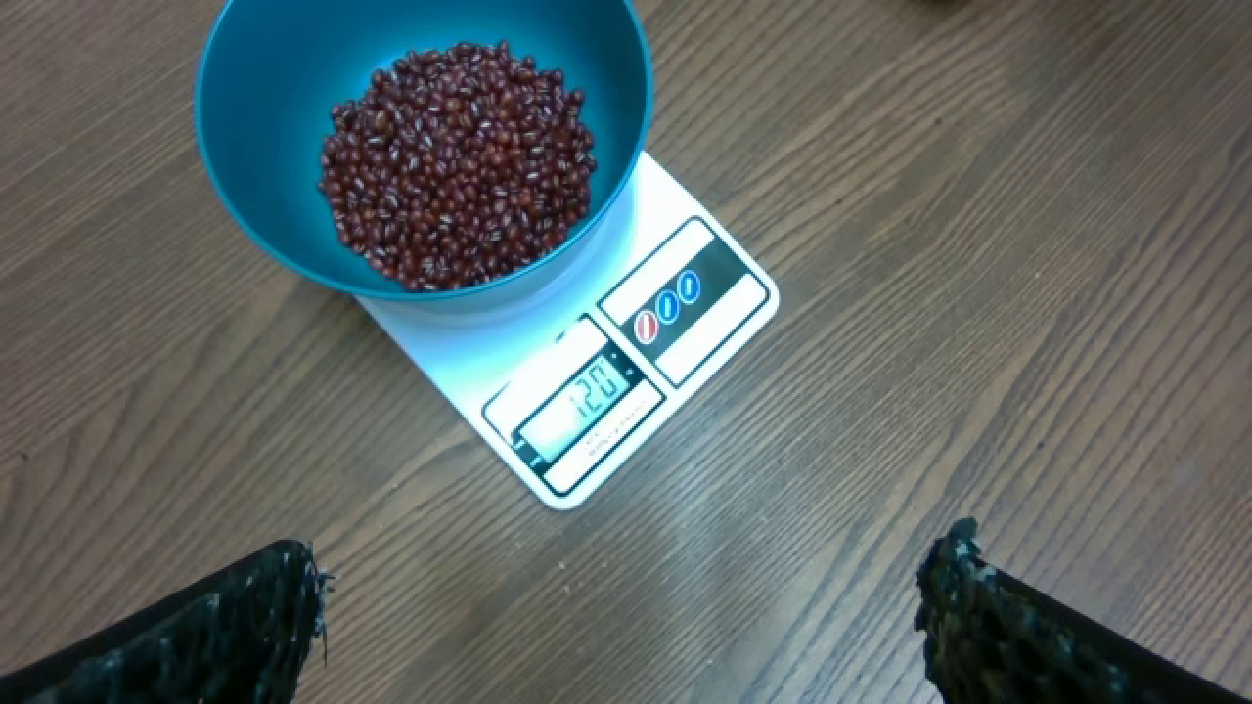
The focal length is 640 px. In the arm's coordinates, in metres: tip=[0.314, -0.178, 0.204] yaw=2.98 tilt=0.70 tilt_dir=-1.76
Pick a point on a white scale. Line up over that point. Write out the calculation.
White scale: pixel (572, 368)
Spot straight below the gripper: (614, 531)
Gap right in the picture ≈ -0.021 m
Gap up in the picture ≈ 0.074 m
Picture right, in the arm's axes = (cos(yaw), sin(yaw)) = (cos(2.98), sin(2.98)) = (-0.987, 0.161)
Picture up, in the arm's axes = (-sin(yaw), cos(yaw)) = (-0.161, -0.987)
Move = gap right × picture right + gap up × picture up = -0.021 × (-0.987, 0.161) + 0.074 × (-0.161, -0.987) = (0.009, -0.076) m
New position = tip + move = (0.314, -0.178) + (0.009, -0.076) = (0.323, -0.254) m
Distance to move = √(0.009² + (-0.076)²) = 0.077 m
Lined up already (within 0.02 m)? 0.077 ≥ 0.02, so no
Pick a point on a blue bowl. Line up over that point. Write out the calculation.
Blue bowl: pixel (294, 49)
Spot straight below the gripper: (614, 531)
Gap right in the picture ≈ -0.139 m
Gap up in the picture ≈ 0.196 m
Picture right, in the arm's axes = (cos(yaw), sin(yaw)) = (cos(2.98), sin(2.98)) = (-0.987, 0.161)
Picture up, in the arm's axes = (-sin(yaw), cos(yaw)) = (-0.161, -0.987)
Move = gap right × picture right + gap up × picture up = -0.139 × (-0.987, 0.161) + 0.196 × (-0.161, -0.987) = (0.106, -0.216) m
New position = tip + move = (0.314, -0.178) + (0.106, -0.216) = (0.420, -0.394) m
Distance to move = √(0.106² + (-0.216)²) = 0.241 m
Lined up already (within 0.02 m)? 0.241 ≥ 0.02, so no
